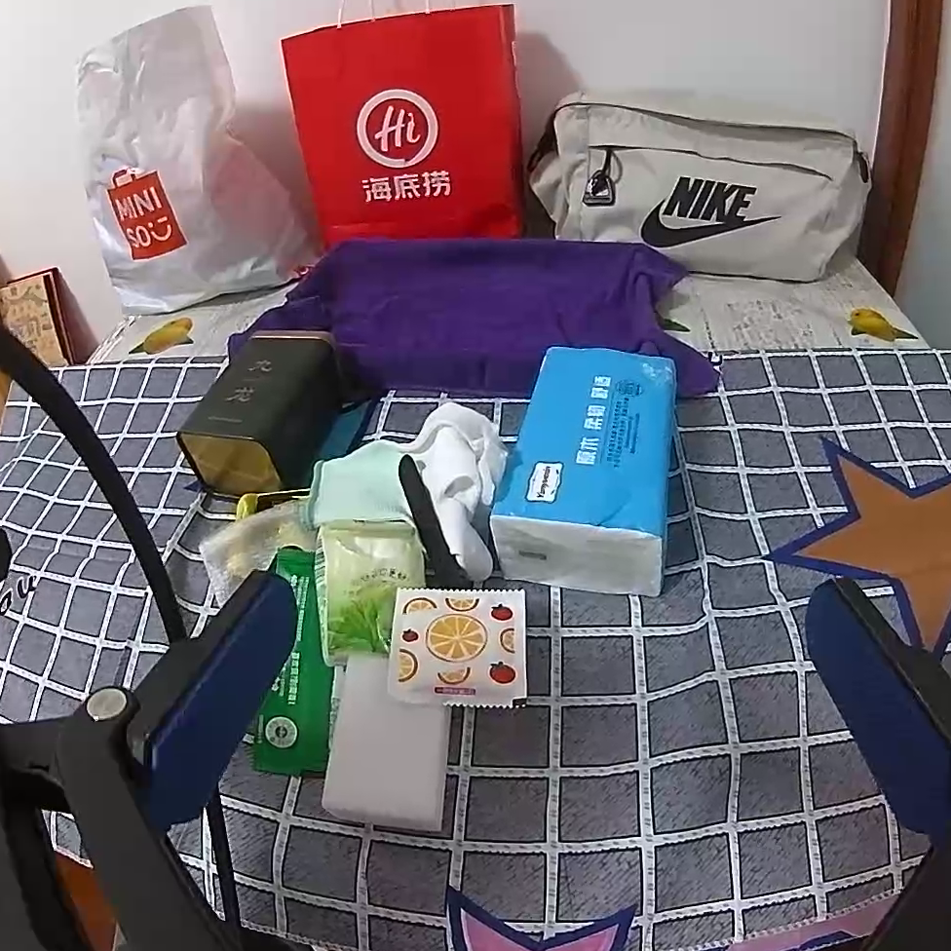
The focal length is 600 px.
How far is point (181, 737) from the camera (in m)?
0.062
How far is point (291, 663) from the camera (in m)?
0.271
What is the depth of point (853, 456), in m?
0.391
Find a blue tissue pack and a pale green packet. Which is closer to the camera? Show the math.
Blue tissue pack: pixel (589, 466), depth ~ 31.2 cm
Pale green packet: pixel (370, 588), depth ~ 28.1 cm
Depths: 28.1 < 31.2
Closer to the camera: pale green packet
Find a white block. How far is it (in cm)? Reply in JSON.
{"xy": [390, 748], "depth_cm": 23.2}
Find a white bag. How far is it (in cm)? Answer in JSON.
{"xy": [171, 164], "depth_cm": 46.4}
